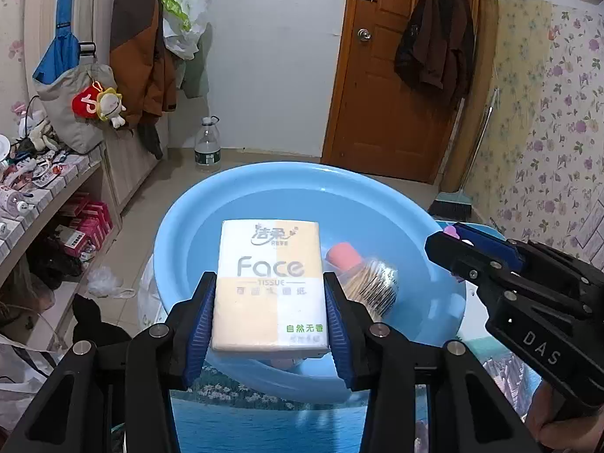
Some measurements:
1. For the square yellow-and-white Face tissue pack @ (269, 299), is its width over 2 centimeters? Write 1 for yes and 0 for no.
1
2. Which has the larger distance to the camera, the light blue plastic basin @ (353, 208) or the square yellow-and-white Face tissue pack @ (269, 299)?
light blue plastic basin
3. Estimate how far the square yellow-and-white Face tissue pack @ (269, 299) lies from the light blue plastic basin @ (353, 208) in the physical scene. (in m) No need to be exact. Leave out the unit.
0.22
